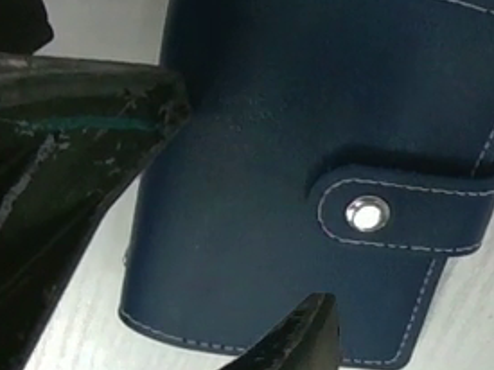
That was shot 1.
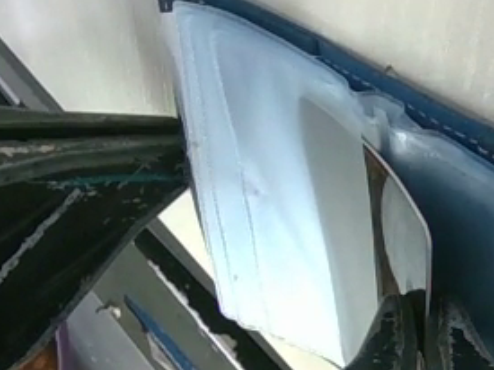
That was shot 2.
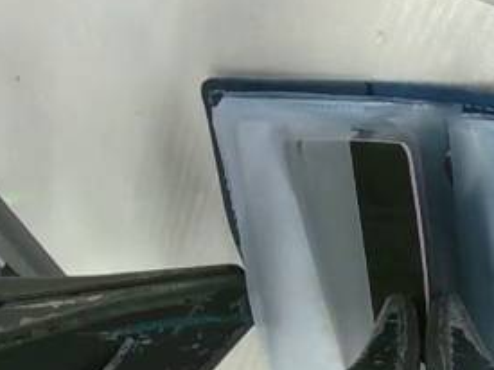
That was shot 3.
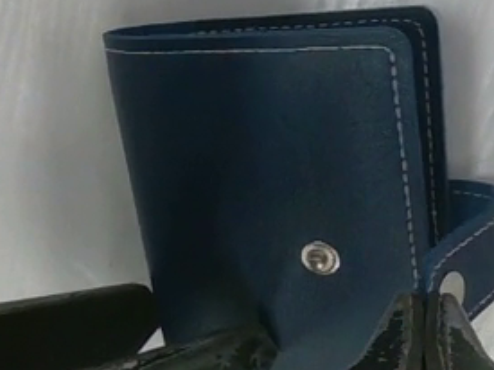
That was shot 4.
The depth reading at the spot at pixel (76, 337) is 7.9 in.
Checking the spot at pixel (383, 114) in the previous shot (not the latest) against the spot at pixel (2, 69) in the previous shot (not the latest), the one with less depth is the spot at pixel (383, 114) in the previous shot (not the latest).
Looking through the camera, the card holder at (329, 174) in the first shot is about 6.5 in away.
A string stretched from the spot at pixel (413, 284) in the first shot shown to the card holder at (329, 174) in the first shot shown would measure 1.5 in.
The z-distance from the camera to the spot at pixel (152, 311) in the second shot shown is 15.3 in.
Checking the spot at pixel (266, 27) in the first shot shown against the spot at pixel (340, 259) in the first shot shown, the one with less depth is the spot at pixel (266, 27) in the first shot shown.
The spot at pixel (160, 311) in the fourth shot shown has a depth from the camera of 8.3 in.
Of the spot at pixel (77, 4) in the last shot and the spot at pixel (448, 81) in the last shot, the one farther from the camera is the spot at pixel (77, 4) in the last shot.
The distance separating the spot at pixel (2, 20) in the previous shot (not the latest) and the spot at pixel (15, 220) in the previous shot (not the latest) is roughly 3.9 in.
